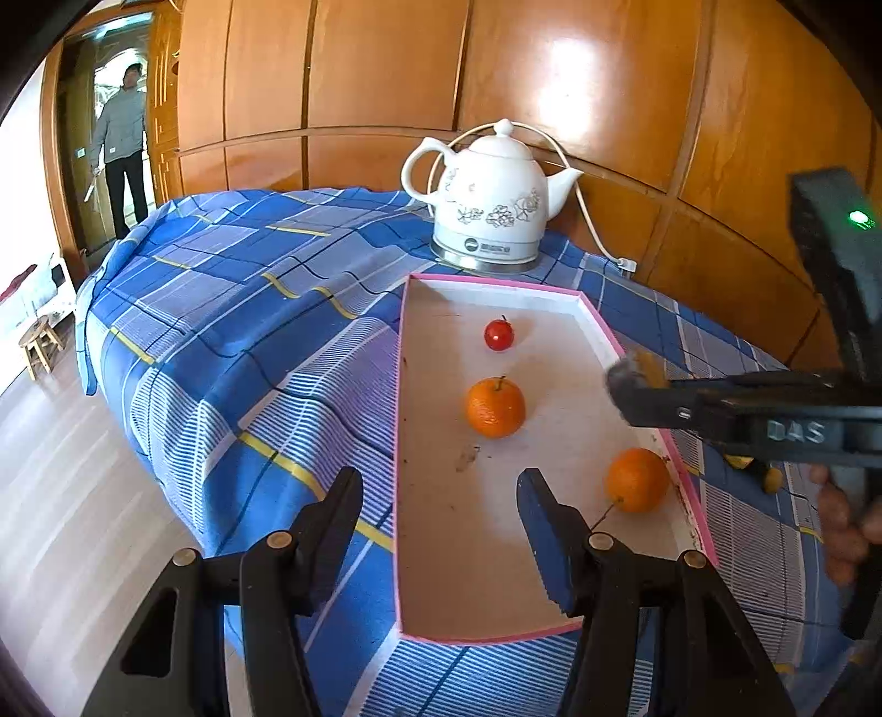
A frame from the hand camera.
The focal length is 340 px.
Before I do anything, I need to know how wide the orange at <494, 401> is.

1.4 inches

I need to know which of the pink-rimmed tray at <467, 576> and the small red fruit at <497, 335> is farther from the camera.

the small red fruit

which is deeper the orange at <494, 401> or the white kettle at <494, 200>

the white kettle

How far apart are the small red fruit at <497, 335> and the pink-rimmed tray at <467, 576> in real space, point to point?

7.3 inches

